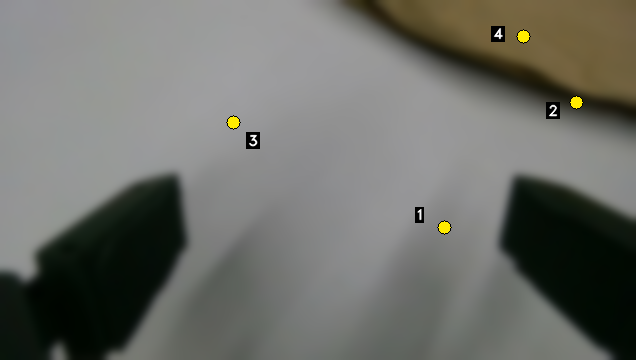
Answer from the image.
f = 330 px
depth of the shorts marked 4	17 cm
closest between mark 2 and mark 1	mark 1
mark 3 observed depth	14 cm
